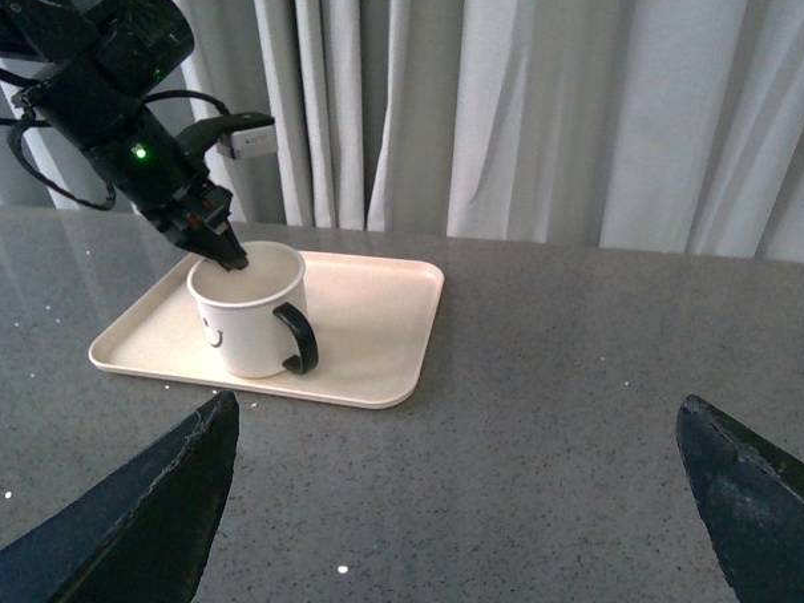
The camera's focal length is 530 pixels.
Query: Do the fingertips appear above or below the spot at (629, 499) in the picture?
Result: above
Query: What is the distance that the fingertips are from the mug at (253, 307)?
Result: 34.3 cm
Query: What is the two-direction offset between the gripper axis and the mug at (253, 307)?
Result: left: 13.6 cm and down: 15.0 cm
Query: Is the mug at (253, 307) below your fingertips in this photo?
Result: no
